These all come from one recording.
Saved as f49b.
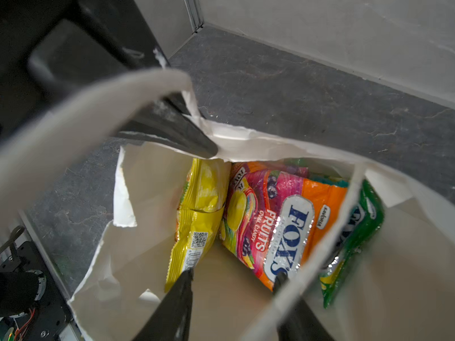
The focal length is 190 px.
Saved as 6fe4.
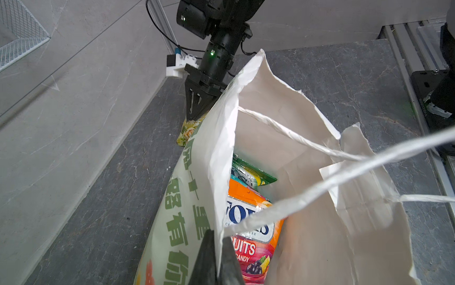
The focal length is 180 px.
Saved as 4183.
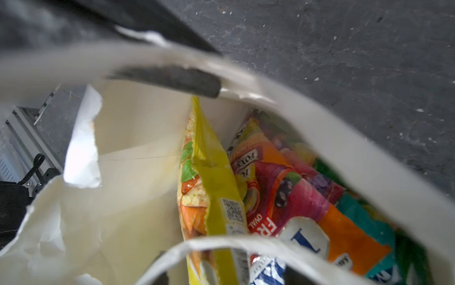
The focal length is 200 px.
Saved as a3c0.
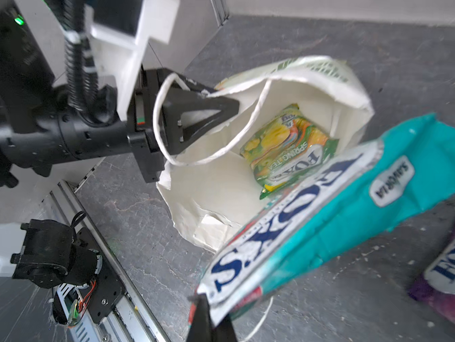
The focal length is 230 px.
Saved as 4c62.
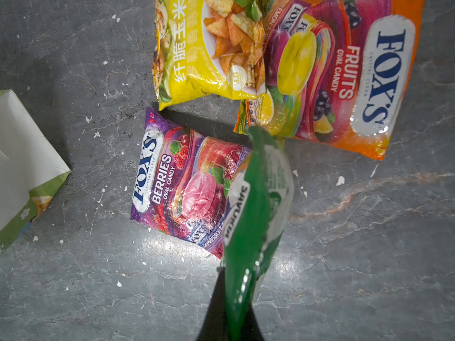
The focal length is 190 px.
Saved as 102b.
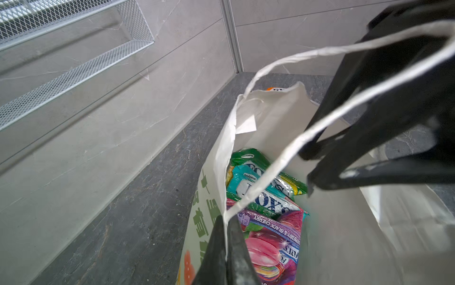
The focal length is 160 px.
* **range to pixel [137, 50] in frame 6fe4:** 0.60 meters
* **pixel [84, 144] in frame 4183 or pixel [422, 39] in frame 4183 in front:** Pixel [84, 144] in frame 4183
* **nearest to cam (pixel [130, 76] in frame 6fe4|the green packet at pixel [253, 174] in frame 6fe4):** The green packet at pixel [253, 174] in frame 6fe4
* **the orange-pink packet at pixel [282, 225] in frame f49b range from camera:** 0.20 meters
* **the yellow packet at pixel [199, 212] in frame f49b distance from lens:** 0.19 meters
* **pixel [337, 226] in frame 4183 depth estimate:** 0.15 meters
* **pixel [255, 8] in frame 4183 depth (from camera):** 0.37 meters
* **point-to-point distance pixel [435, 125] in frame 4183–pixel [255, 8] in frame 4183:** 0.32 meters
